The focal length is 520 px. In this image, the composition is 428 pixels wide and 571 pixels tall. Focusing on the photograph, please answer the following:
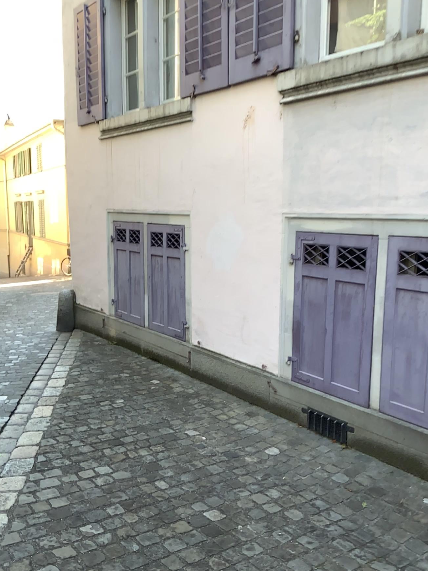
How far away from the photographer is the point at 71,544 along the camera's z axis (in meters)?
2.29

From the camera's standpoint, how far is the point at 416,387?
10.4 feet

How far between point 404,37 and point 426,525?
2.74 m

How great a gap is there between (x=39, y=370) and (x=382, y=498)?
334 cm

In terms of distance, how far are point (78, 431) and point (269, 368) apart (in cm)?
156

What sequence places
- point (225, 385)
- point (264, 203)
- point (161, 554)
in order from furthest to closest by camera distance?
1. point (225, 385)
2. point (264, 203)
3. point (161, 554)

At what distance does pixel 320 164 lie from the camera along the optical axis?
3594 mm

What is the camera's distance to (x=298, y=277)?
12.8 ft

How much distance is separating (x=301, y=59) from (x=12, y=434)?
329cm

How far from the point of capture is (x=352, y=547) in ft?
8.08

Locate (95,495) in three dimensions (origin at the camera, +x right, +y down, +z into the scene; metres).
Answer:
(-0.62, 1.10, 2.71)

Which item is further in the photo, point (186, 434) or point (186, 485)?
point (186, 434)

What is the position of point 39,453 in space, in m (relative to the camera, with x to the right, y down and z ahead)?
(-1.06, 1.02, 3.16)

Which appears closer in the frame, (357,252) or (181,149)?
(357,252)

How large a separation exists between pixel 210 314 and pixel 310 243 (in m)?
1.36

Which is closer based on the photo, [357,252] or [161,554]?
[161,554]

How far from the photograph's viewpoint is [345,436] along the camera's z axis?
3.59 meters

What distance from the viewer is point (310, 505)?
281 centimetres

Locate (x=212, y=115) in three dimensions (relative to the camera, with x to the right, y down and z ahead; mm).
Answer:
(-8, -1464, 4490)

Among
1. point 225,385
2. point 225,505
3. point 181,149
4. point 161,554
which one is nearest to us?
point 161,554

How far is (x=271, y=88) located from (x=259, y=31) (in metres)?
0.43

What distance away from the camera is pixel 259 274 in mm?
4179

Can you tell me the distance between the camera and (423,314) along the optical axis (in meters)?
3.10
